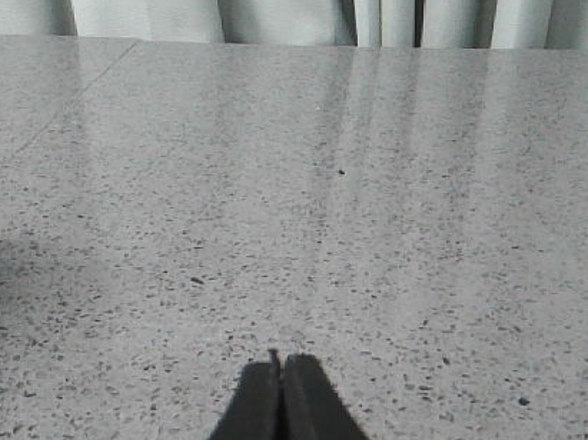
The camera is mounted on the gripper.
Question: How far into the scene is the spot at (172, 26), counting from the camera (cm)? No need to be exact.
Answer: 60

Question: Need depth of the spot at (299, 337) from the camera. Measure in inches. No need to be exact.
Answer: 10

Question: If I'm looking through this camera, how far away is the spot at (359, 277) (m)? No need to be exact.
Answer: 0.28

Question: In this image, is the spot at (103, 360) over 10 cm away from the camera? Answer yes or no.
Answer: Yes.

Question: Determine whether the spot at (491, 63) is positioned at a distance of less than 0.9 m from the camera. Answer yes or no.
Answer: Yes.

